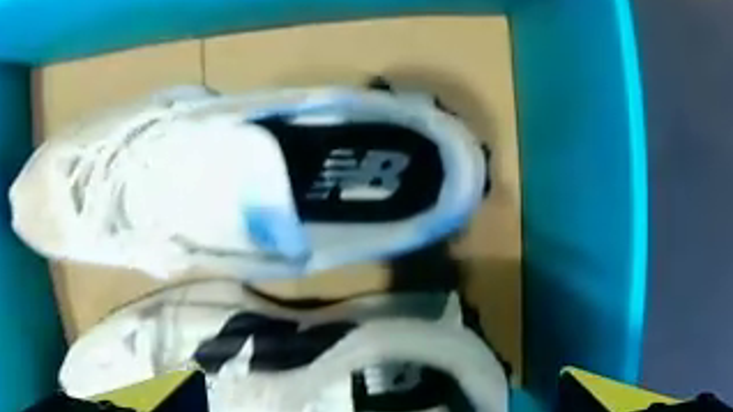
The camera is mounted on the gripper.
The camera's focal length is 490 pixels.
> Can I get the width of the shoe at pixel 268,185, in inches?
3.3 in
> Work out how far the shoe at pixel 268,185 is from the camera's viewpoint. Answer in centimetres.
19.4 cm
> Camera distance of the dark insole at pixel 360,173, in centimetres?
27.4 cm
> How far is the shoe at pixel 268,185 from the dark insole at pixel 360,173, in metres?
0.087 m
